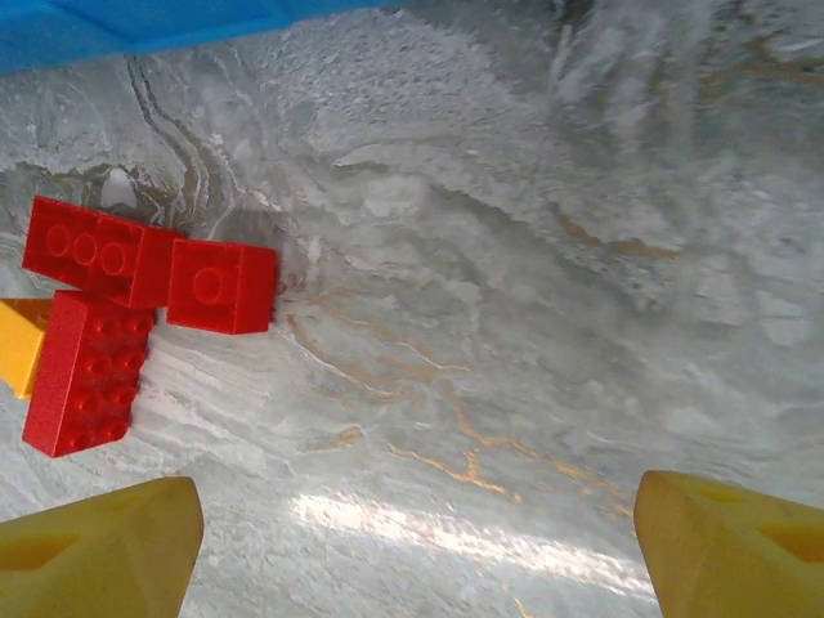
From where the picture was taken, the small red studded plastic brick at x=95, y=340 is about 19.3 cm away.
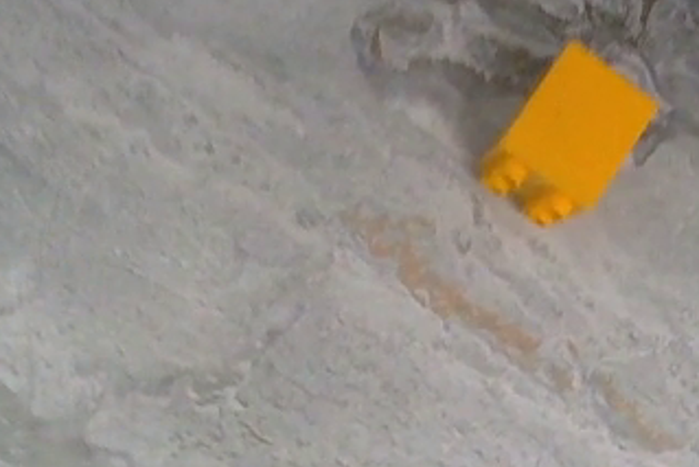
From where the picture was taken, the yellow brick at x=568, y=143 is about 24.0 cm away.
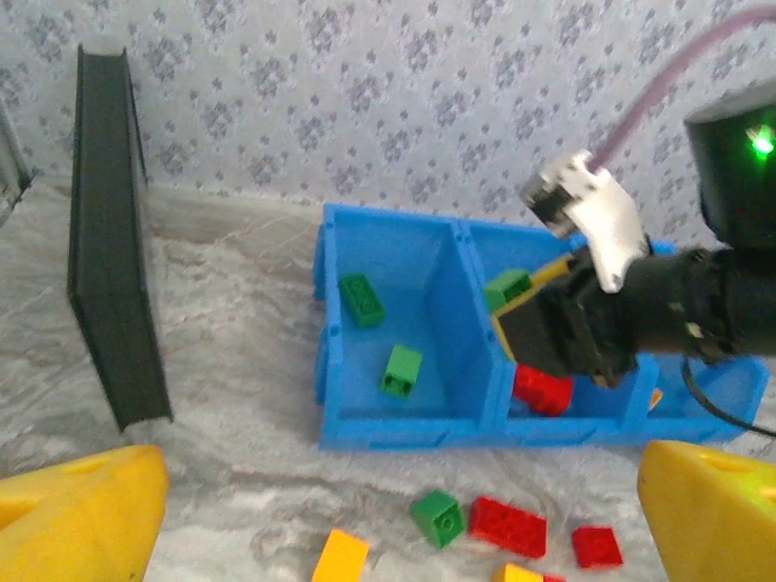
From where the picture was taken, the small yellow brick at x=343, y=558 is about 35.5 cm away.
